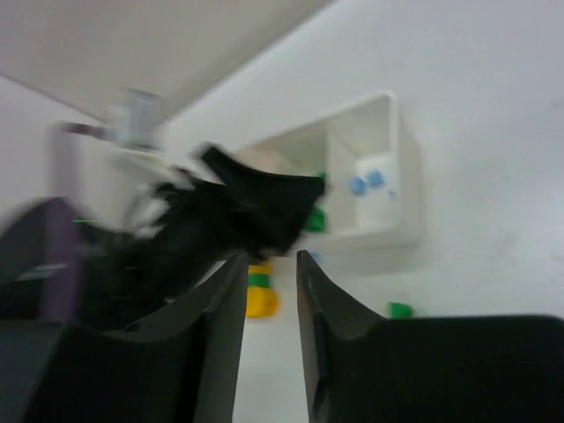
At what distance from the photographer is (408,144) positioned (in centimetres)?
34.9

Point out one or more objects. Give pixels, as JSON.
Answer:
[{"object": "tray", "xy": [388, 167]}]

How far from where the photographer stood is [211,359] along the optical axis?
0.079 metres

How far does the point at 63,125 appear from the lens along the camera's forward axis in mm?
845

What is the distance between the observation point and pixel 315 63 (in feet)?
1.894

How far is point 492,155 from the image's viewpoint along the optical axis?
353mm

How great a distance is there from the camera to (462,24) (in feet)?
1.370

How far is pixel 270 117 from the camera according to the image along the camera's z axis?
61.8 cm

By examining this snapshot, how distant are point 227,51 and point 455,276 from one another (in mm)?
581

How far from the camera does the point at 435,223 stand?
37.1 centimetres

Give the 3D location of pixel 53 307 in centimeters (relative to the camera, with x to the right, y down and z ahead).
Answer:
(-12.0, 4.9, 18.0)

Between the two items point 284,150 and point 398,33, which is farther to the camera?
point 398,33

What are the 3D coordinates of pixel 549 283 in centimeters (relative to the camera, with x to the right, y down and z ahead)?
(22.7, 5.9, 29.4)

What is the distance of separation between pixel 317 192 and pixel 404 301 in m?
0.167

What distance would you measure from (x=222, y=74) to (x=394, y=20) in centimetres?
38.1

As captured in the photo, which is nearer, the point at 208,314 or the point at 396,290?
the point at 208,314

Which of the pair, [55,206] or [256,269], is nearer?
[55,206]

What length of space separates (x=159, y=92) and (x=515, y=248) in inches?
29.74
